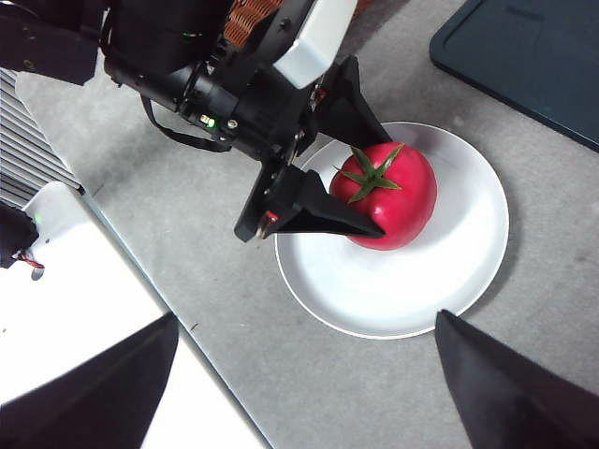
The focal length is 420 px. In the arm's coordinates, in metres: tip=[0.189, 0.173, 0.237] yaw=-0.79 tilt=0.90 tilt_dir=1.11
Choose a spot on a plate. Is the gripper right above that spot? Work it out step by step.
Plate: pixel (371, 294)
Going straight down, the gripper lands at: (418, 392)
Error right in the picture ≈ -0.027 m
Error up in the picture ≈ 0.072 m
Picture right, in the arm's axes = (cos(yaw), sin(yaw)) = (cos(-0.79), sin(-0.79)) = (0.704, -0.710)
Picture up, in the arm's axes = (-sin(yaw), cos(yaw)) = (0.710, 0.704)
Move = error right · picture right + error up · picture up = -0.027 · (0.704, -0.710) + 0.072 · (0.710, 0.704) = (0.032, 0.070) m
Goal = tip + move = (0.189, 0.173) + (0.032, 0.070) = (0.221, 0.243) m
Length of the move = √(0.032² + 0.070²) = 0.077 m
Lined up (within 0.02 m)? 0.077 ≥ 0.02, so no
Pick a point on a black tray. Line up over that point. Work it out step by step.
Black tray: pixel (529, 51)
Going straight down, the gripper lands at: (418, 392)
Error right in the picture ≈ 0.125 m
Error up in the picture ≈ 0.267 m
Picture right, in the arm's axes = (cos(yaw), sin(yaw)) = (cos(-0.79), sin(-0.79)) = (0.704, -0.710)
Picture up, in the arm's axes = (-sin(yaw), cos(yaw)) = (0.710, 0.704)
Move = error right · picture right + error up · picture up = 0.125 · (0.704, -0.710) + 0.267 · (0.710, 0.704) = (0.278, 0.099) m
Goal = tip + move = (0.189, 0.173) + (0.278, 0.099) = (0.467, 0.272) m
Length of the move = √(0.278² + 0.099²) = 0.295 m
Already lined up (within 0.02 m)? 0.295 ≥ 0.02, so no
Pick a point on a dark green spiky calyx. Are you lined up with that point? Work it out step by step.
Dark green spiky calyx: pixel (372, 180)
Going straight down, the gripper lands at: (418, 392)
Error right in the picture ≈ -0.003 m
Error up in the picture ≈ 0.127 m
Picture right, in the arm's axes = (cos(yaw), sin(yaw)) = (cos(-0.79), sin(-0.79)) = (0.704, -0.710)
Picture up, in the arm's axes = (-sin(yaw), cos(yaw)) = (0.710, 0.704)
Move = error right · picture right + error up · picture up = -0.003 · (0.704, -0.710) + 0.127 · (0.710, 0.704) = (0.088, 0.092) m
Goal = tip + move = (0.189, 0.173) + (0.088, 0.092) = (0.277, 0.265) m
Length of the move = √(0.088² + 0.092²) = 0.127 m
Lined up (within 0.02 m)? 0.127 ≥ 0.02, so no
